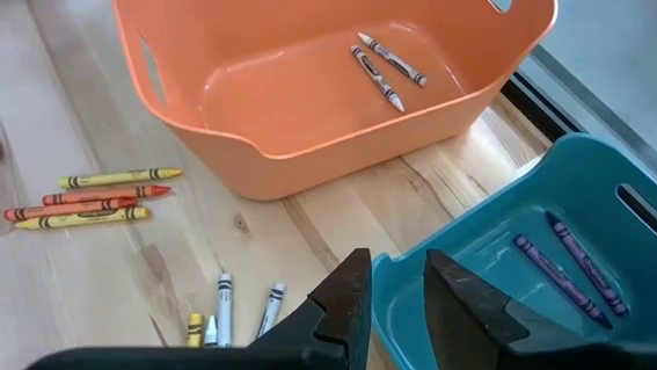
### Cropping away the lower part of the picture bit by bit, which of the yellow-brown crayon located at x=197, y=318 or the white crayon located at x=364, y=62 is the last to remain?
the white crayon

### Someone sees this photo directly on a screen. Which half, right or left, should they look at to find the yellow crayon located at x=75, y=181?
left

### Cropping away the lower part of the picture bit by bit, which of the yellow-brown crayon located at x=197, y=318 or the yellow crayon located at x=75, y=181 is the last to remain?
the yellow crayon

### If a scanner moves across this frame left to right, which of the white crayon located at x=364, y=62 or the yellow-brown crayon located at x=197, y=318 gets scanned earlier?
the yellow-brown crayon

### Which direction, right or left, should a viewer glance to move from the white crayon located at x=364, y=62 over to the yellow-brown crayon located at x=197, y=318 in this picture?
left

